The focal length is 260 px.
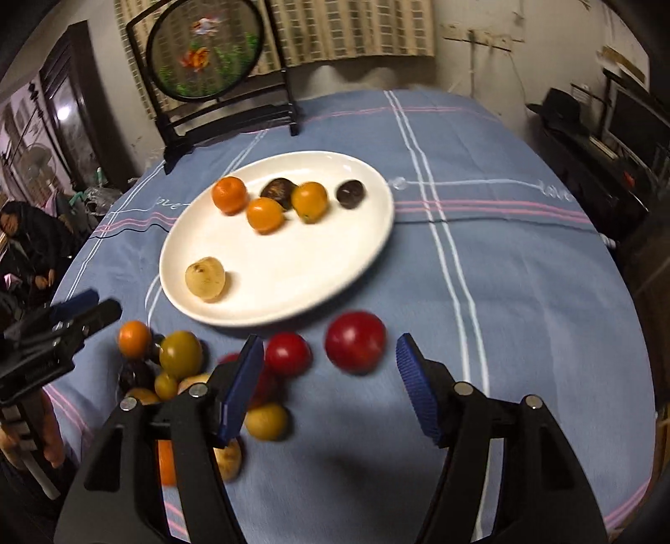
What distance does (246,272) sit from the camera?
0.798 ft

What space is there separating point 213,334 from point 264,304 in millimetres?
55

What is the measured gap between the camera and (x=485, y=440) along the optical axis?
0.049 m

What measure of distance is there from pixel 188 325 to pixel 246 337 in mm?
69

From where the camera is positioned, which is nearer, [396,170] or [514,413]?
[514,413]

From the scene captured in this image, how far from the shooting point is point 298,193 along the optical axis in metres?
0.254

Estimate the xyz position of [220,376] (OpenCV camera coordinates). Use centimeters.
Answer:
(-4.0, 3.7, 8.2)

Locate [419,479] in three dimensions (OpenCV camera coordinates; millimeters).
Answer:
(54, 127, 115)

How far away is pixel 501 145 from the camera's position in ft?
1.037

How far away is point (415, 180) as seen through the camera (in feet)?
0.945

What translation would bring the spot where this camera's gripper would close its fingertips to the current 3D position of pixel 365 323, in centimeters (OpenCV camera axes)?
(2.0, -0.6, 2.6)

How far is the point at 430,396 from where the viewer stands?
73 mm

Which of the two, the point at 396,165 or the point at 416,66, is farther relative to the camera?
the point at 416,66

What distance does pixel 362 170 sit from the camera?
0.274 m

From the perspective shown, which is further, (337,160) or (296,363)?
(337,160)

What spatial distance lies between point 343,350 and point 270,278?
11.1 centimetres

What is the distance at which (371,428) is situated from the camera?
14.4 centimetres

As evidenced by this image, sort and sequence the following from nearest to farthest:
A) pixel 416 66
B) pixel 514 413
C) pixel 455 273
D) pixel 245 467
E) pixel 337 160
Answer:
pixel 514 413 < pixel 245 467 < pixel 455 273 < pixel 337 160 < pixel 416 66

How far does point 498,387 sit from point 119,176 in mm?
1874

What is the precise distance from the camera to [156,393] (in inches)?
6.44

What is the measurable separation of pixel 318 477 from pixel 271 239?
22.2cm

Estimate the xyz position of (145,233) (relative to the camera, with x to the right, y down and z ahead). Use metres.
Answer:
(-0.294, -0.064, 0.325)

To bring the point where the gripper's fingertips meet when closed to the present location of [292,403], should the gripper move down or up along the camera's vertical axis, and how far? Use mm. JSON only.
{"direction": "down", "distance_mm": 53}

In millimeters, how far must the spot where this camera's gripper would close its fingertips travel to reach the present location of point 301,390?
63

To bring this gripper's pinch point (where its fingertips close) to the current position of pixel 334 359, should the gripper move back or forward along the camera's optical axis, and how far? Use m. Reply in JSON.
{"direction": "forward", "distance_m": 0.028}

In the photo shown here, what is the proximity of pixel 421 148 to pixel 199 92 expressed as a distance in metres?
0.511

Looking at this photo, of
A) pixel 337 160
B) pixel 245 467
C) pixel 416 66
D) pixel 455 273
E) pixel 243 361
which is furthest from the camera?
pixel 416 66
